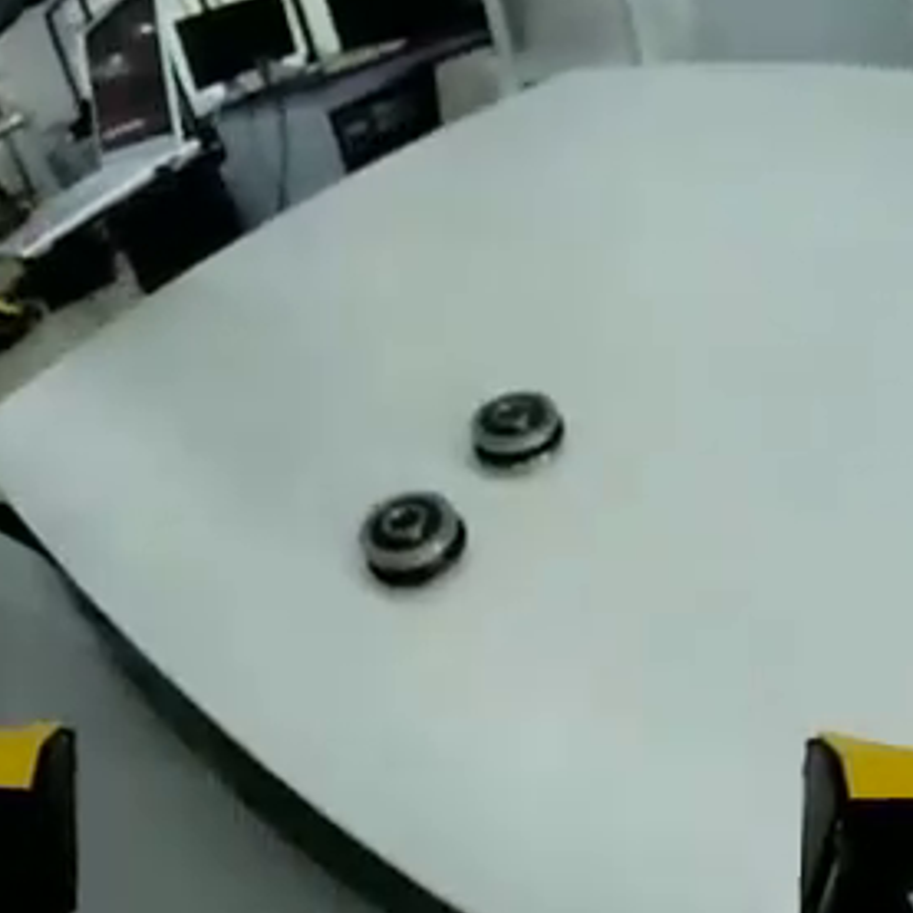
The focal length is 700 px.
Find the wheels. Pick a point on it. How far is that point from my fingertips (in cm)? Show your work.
Where the fingertips would meet: pixel (461, 719), depth ≈ 12.5 cm
Wheels: pixel (413, 535), depth ≈ 27.5 cm
Forward = object depth − fingertip depth = 27.5 − 12.5 = 15.0 cm
Right of the fingertips ≈ -1.5 cm
Down from the fingertips ≈ -0.8 cm
Total distance = √(forward² + right² + down²) = √(15.0² + (-1.5)² + (-0.8)²) = 15.1 cm
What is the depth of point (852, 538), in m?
0.235
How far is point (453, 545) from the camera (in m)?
0.274
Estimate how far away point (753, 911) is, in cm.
14.0
